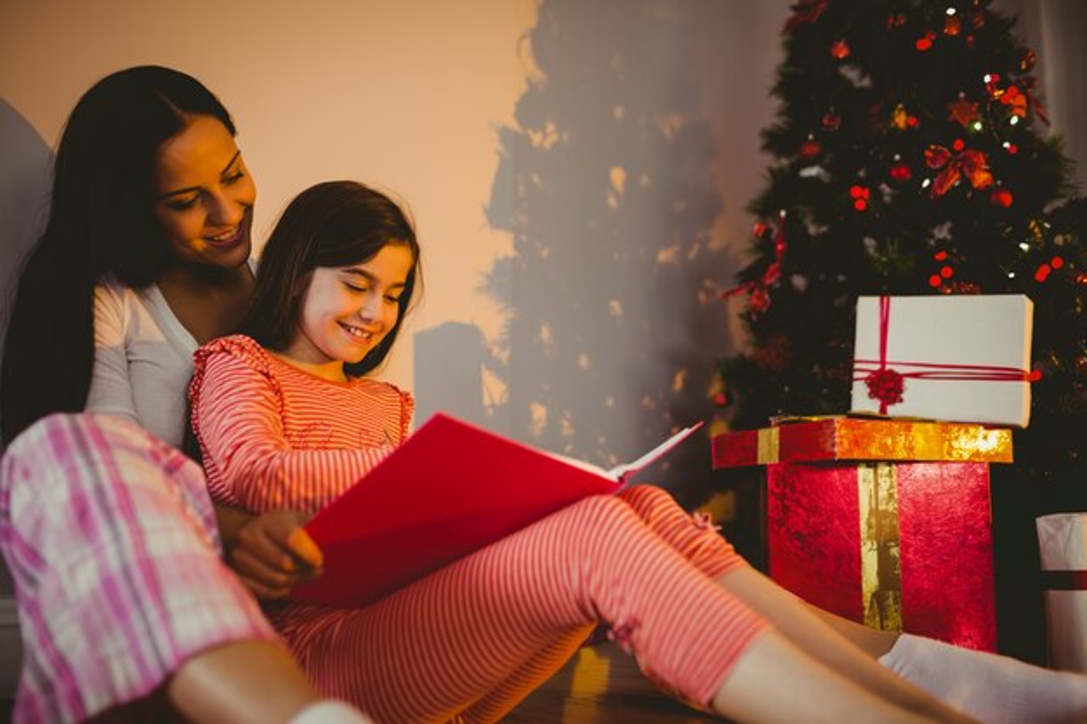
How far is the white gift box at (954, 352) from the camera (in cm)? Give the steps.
Endpoints: (852, 376), (1037, 376)
Real size ≈ 29.3 cm
Size in the image = 1037 - 852 = 185 px
Focal length ≈ 890 px
Distance = focal length * real size / size in the image = 890 * 29.3 / 185 = 141.0 cm
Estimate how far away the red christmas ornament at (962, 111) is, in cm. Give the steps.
Endpoints: (949, 104), (978, 119)
Real size ≈ 6.2 cm
Size in the image = sqrt((978 - 949)^2 + (119 - 104)^2) = 33 px
Distance = focal length * real size / size in the image = 890 * 6.2 / 33 = 167.2 cm
